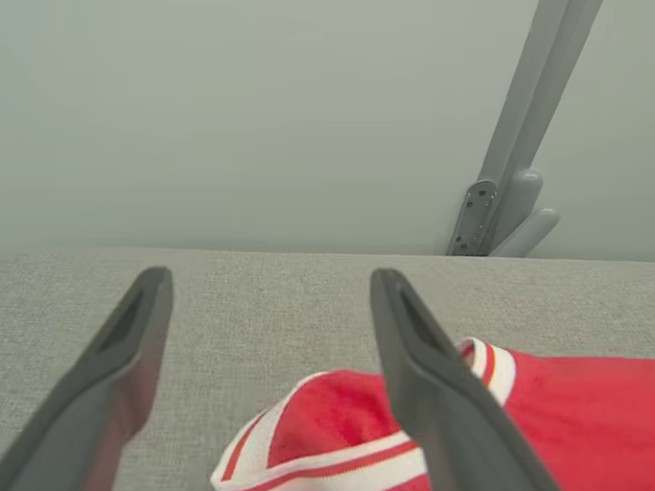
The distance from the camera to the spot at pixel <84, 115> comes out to 0.557 meters.
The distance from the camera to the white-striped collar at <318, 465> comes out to 0.191 meters.
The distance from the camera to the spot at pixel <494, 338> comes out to 0.316 meters.
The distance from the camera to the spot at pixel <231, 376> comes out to 0.271 meters.
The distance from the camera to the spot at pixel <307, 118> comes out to 0.587 meters.
